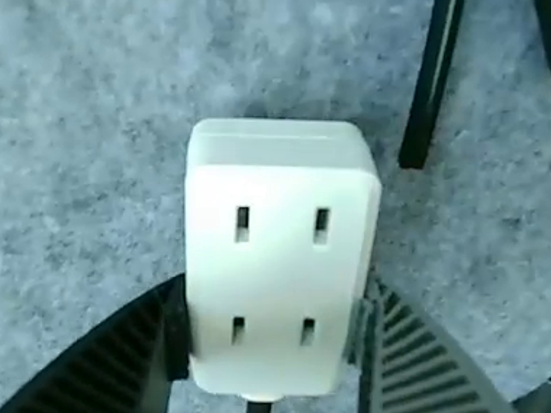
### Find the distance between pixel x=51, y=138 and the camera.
11.4 cm

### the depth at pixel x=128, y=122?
11.6 cm

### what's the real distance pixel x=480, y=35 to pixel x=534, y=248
6.0 cm

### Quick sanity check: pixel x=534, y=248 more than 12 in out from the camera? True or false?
false

